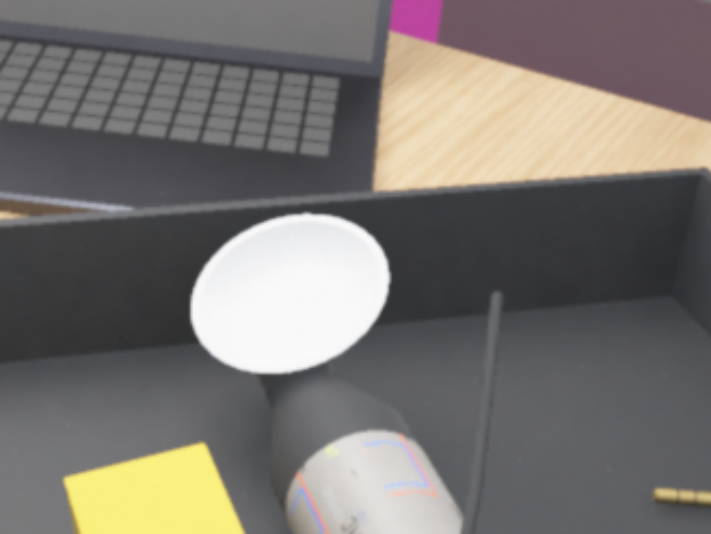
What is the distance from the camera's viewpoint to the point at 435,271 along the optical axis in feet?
2.599

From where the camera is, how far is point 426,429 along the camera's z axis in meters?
0.726

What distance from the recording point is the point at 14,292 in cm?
71.8

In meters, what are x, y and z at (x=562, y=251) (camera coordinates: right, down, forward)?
(0.104, -0.008, 0.813)

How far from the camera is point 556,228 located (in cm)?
80.4

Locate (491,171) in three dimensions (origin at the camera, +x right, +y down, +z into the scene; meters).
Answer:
(0.081, -0.056, 0.964)

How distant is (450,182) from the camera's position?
3.104ft

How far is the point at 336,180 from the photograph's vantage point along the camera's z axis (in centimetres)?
90.7

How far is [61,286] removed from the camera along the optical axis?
72.5 cm

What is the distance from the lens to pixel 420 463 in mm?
611

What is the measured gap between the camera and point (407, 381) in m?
0.758

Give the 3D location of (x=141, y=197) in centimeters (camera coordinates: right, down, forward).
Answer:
(-11.5, -3.7, 86.6)
